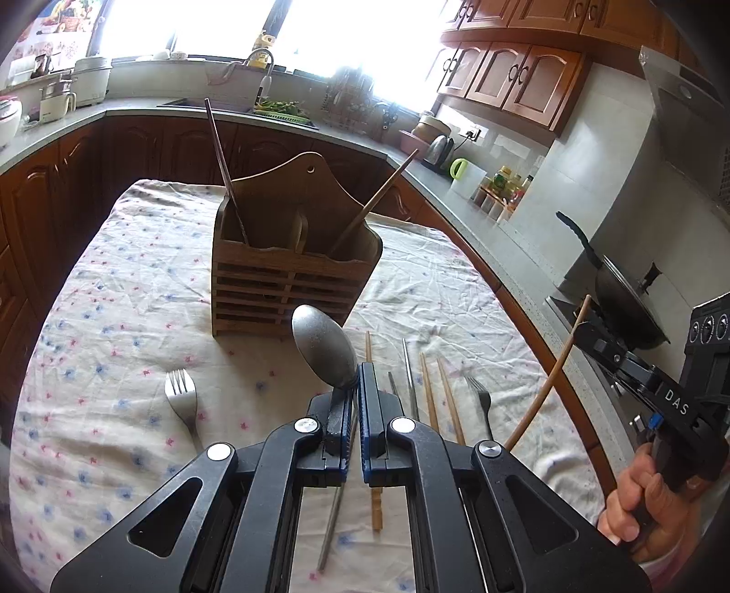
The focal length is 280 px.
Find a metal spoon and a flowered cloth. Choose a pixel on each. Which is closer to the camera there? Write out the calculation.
Metal spoon: pixel (324, 347), depth ≈ 9.5 cm
Flowered cloth: pixel (114, 292), depth ≈ 24.4 cm
Compare the depths: 9.5 < 24.4
Answer: metal spoon
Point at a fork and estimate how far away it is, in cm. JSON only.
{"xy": [183, 397], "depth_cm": 19.7}
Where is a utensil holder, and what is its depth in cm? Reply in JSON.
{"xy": [292, 269], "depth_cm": 23.7}
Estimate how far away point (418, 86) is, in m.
1.448
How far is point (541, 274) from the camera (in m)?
0.756
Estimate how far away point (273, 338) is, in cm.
29.7
